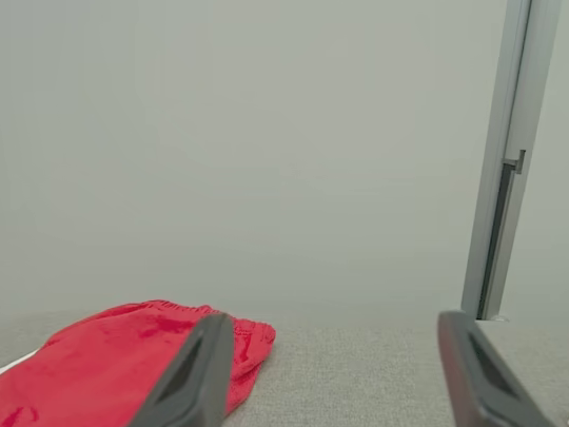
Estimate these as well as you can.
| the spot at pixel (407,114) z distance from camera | 74.5 cm |
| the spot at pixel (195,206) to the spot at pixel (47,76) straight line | 26.7 cm |
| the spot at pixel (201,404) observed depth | 8.0 cm |
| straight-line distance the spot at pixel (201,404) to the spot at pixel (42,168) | 83.2 cm |
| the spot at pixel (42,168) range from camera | 83.0 cm |
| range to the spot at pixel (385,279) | 80.9 cm |
